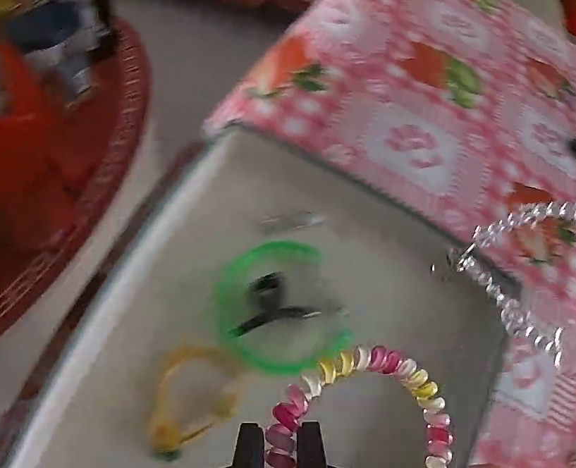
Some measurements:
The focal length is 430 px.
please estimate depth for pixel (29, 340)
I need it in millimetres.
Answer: 450 mm
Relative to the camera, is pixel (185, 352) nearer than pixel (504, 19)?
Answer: Yes
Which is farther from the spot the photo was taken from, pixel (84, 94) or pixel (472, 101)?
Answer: Pixel (84, 94)
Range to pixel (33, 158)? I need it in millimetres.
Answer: 332 mm
